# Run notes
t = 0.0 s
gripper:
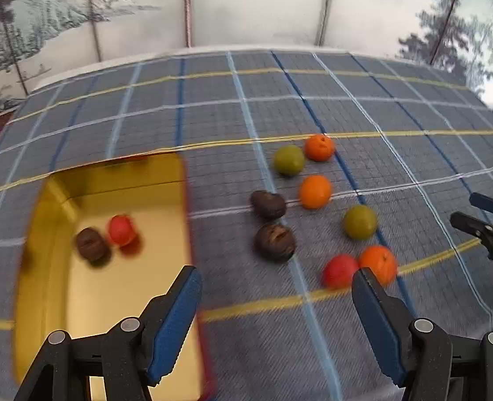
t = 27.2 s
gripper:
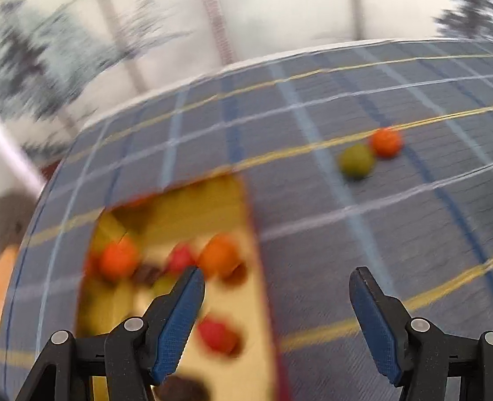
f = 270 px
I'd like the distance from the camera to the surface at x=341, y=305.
roughly 200 mm
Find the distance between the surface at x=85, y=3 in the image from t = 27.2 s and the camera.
roughly 779 mm
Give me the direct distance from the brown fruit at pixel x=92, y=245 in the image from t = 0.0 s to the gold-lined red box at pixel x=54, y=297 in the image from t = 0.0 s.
roughly 76 mm
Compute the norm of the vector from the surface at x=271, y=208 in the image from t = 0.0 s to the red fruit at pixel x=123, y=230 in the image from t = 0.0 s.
roughly 149 mm
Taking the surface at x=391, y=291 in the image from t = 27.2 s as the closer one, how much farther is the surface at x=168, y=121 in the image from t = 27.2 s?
roughly 289 mm
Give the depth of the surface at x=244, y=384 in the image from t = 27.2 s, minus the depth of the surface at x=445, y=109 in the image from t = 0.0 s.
-297 mm
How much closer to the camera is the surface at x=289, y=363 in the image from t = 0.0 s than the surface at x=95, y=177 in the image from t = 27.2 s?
238 mm
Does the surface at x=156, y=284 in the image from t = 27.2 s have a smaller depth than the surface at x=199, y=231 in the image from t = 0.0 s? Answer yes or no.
yes
